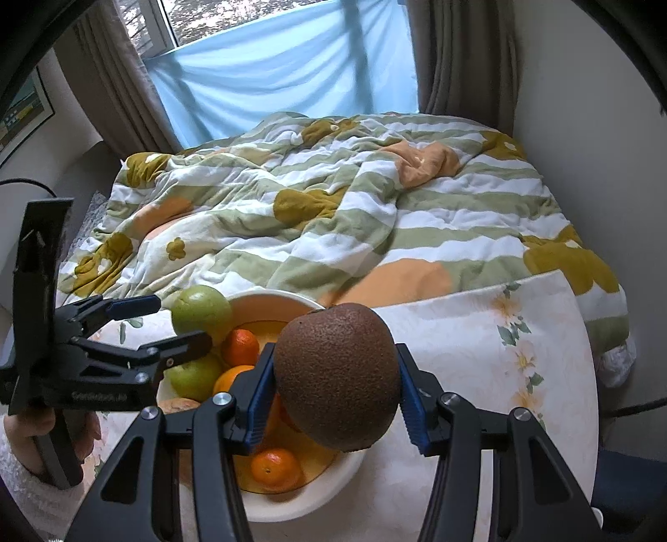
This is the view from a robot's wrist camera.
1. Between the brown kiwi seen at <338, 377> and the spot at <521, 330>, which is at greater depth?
The spot at <521, 330>
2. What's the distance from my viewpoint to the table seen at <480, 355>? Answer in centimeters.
19 cm
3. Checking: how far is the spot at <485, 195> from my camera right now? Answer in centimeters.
53 cm
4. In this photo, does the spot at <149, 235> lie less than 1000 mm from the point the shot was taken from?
Yep
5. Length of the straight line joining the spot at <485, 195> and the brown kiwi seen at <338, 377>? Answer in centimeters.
64 cm
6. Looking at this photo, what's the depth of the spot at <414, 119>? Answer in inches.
32 in
